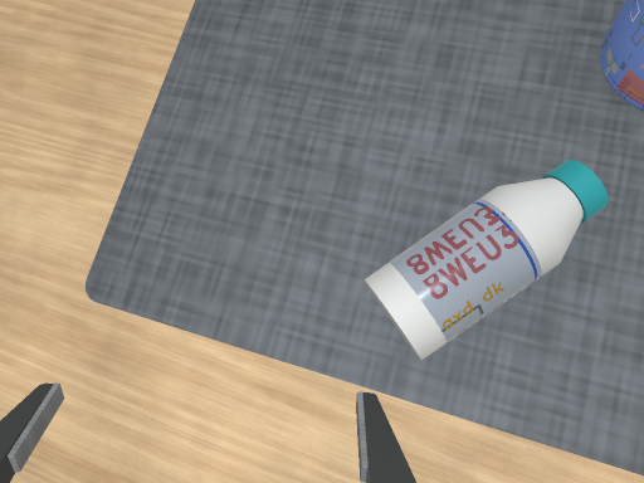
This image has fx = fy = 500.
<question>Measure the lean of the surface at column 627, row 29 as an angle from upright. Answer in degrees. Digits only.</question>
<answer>0</answer>
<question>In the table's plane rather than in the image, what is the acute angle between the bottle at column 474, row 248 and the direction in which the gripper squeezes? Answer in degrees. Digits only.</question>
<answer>36</answer>
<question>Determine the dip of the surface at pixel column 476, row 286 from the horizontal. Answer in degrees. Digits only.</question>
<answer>28</answer>
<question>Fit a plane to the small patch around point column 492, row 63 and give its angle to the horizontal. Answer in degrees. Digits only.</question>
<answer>0</answer>
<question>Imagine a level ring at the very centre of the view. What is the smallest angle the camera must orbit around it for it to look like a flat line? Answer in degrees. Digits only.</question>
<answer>73</answer>
